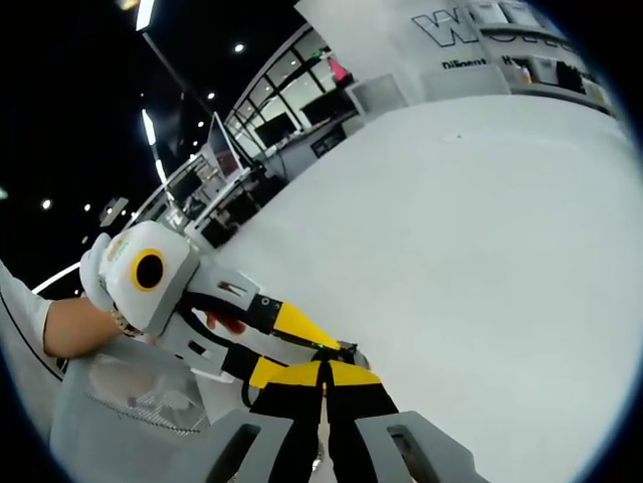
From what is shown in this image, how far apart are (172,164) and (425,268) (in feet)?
17.95

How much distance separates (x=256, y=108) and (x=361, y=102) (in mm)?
3292

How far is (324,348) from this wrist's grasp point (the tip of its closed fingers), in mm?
13

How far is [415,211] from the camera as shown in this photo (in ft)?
0.75

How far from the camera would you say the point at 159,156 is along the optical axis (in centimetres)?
300.4

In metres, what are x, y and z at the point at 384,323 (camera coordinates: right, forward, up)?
(0.047, 0.156, -0.052)

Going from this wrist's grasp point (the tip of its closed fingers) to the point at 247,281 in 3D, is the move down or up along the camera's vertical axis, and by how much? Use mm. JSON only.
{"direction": "up", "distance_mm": 44}

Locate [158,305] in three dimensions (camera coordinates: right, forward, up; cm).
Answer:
(-10.9, 10.6, -3.2)

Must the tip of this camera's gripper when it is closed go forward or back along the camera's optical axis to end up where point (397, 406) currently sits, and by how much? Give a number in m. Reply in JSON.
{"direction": "back", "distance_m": 0.020}

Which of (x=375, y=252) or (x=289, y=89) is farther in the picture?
(x=289, y=89)

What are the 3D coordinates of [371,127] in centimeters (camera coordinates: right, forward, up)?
(19.4, 73.8, 53.2)

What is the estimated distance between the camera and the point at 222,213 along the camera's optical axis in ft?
11.48

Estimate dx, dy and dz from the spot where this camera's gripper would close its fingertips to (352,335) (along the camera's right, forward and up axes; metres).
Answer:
(0.019, 0.038, -0.002)

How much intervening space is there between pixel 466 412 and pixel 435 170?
30.4cm

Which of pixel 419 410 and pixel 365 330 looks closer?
pixel 419 410

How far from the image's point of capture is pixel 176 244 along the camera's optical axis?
12.4 centimetres

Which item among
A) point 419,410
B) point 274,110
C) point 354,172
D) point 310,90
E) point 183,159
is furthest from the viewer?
point 183,159

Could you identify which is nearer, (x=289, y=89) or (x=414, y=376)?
(x=414, y=376)

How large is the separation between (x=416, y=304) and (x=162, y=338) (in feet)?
0.65

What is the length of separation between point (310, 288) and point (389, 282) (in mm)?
89

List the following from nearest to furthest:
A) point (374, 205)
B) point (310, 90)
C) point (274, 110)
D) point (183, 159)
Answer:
point (374, 205), point (310, 90), point (274, 110), point (183, 159)

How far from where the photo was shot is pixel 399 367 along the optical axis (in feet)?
0.41

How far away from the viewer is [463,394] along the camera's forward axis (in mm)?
87

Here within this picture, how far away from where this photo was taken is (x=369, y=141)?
22.17 inches

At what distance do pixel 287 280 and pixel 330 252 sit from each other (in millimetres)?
65

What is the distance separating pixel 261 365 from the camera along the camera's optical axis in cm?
12.0

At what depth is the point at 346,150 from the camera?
0.61 meters
